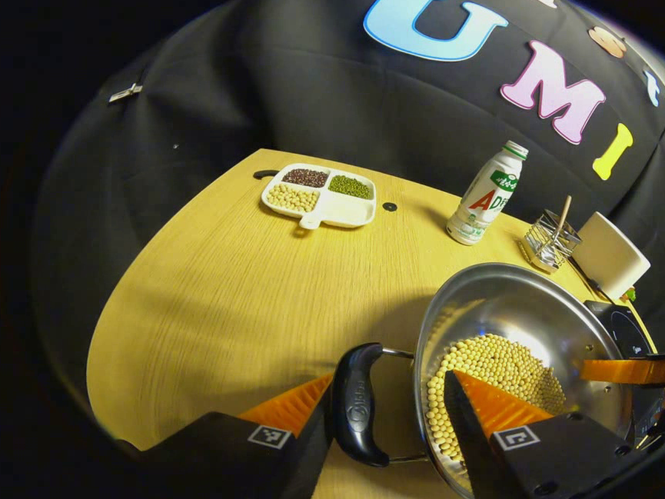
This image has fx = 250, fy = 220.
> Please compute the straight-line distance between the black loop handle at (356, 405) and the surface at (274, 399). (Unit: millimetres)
42 millimetres
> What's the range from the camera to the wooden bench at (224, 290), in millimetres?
210 millimetres
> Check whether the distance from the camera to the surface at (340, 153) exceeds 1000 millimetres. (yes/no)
no
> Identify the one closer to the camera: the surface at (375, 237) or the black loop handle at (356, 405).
the black loop handle at (356, 405)
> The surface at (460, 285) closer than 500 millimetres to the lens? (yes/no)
yes
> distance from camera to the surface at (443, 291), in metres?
0.17 metres
